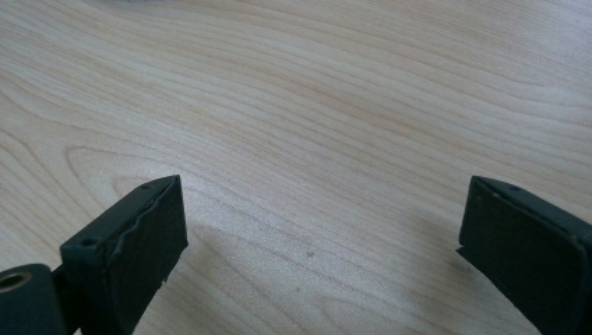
1. Need depth of the spot at <63, 17> from the camera.
16.7 cm.
2. Need depth of the spot at <197, 124> from the camera.
13.0 cm.
3. Need depth of the spot at <317, 74> from the camera.
14.3 cm.
4. Need depth of the spot at <478, 31> from the camera.
15.6 cm.
5. Need depth of the spot at <18, 136> from the camera.
12.8 cm.
